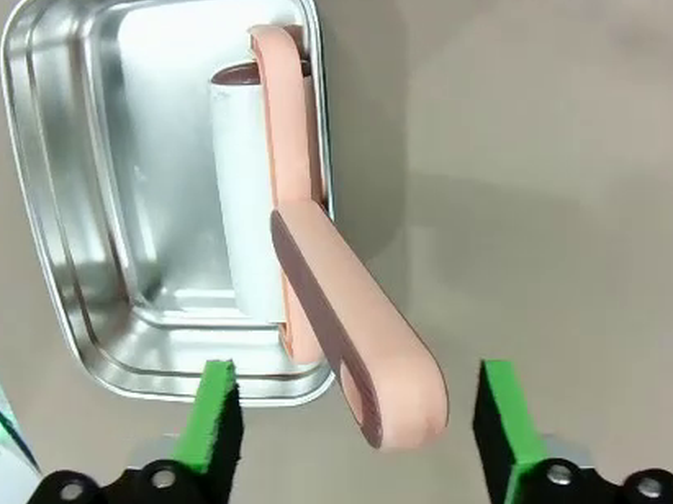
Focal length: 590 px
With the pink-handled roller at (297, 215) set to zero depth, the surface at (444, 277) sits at 9.0 cm.
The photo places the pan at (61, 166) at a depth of 24.2 cm.
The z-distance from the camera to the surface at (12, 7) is 24.5 cm.
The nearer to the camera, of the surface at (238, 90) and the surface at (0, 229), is the surface at (238, 90).
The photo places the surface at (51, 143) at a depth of 23.3 cm.
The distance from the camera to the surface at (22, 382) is 35.0 cm.
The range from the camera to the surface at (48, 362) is 33.8 cm.
